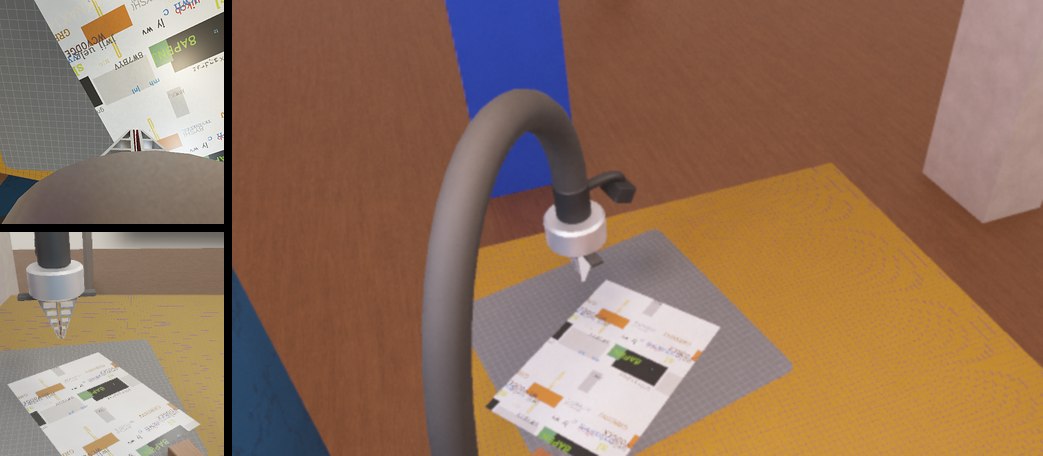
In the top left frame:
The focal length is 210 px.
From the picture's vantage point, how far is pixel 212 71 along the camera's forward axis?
0.238 m

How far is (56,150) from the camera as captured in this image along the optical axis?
0.987ft

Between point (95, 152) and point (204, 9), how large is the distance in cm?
22.3

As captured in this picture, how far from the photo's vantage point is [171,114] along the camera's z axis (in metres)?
0.264

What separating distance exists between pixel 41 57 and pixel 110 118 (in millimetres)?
113

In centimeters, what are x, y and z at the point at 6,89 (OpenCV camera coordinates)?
(-13.3, -2.9, 26.8)

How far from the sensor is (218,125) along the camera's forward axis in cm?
26.5

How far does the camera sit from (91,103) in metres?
0.267

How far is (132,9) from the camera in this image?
8.61 inches

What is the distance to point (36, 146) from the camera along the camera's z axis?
30.0cm

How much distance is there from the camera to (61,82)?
0.258 metres

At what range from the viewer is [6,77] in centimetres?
26.1

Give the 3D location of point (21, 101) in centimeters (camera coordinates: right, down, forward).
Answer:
(-11.7, -1.4, 27.3)

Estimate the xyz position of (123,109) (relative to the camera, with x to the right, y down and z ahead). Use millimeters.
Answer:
(15, -3, 266)
